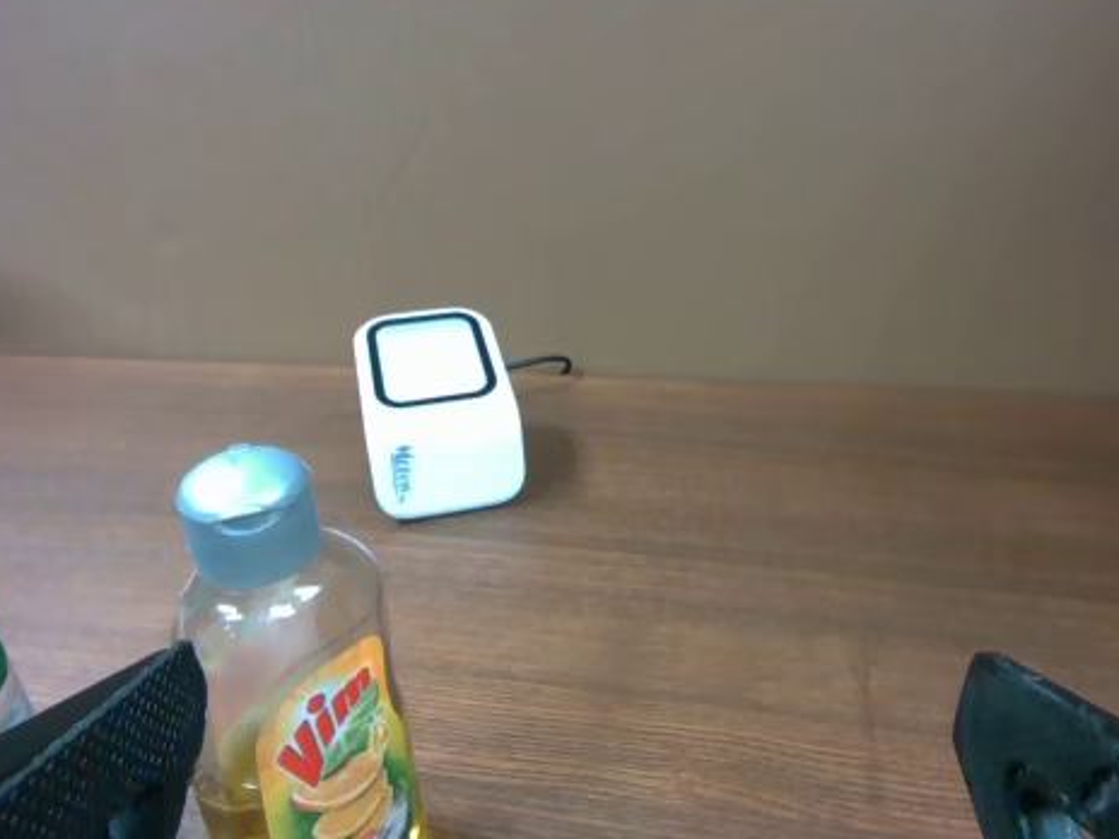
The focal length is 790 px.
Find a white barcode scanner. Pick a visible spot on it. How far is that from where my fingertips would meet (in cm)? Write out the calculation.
Where the fingertips would meet: at (578, 690), depth ≈ 9.5 cm
White barcode scanner: at (435, 391), depth ≈ 46.4 cm
Forward = object depth - fingertip depth = 46.4 - 9.5 = 36.9 cm
Right of the fingertips ≈ -8.6 cm
Down from the fingertips ≈ -4.2 cm
Distance = √(forward² + right² + down²) = √(36.9² + (-8.6)² + (-4.2)²) = 38.1 cm
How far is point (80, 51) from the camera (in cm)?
59.2
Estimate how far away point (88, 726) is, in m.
0.073
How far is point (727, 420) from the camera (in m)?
0.565
